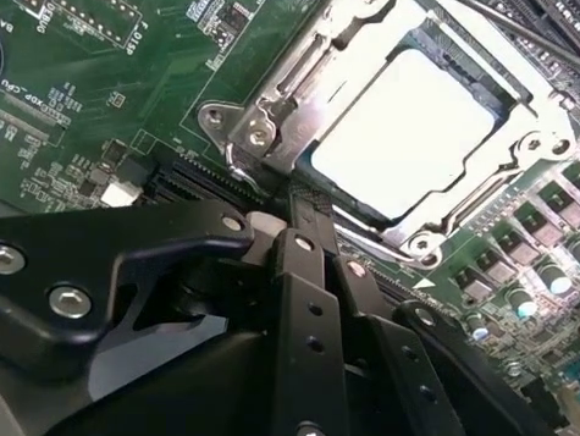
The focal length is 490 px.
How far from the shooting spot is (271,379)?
74 millimetres

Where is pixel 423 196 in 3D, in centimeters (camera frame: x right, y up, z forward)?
(4.3, 0.7, 15.9)

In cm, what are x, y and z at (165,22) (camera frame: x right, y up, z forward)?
(-3.3, 5.2, 12.8)

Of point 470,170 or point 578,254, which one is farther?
point 578,254

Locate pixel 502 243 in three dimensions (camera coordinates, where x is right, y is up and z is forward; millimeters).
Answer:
(77, -9, 180)

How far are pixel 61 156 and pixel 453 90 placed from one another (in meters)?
0.117

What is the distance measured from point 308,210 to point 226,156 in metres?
0.030

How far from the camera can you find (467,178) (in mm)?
157

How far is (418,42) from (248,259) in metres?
0.074

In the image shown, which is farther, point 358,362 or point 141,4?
point 141,4

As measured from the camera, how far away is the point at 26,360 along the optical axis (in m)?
0.067

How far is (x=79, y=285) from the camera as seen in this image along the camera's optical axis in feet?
0.247

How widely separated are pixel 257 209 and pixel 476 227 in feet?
0.261

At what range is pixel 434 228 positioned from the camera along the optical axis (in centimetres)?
17.0

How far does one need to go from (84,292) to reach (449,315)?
6.41 inches

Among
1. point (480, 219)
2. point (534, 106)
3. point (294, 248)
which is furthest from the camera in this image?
point (480, 219)

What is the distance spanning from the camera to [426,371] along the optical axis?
3.65 inches

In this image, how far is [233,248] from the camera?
0.110 metres

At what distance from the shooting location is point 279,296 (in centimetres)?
9.6

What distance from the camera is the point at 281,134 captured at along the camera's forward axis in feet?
0.467

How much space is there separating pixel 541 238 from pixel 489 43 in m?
0.073

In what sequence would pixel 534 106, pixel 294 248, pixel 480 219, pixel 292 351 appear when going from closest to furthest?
pixel 292 351 → pixel 294 248 → pixel 534 106 → pixel 480 219

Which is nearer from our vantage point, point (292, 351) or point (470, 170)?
point (292, 351)
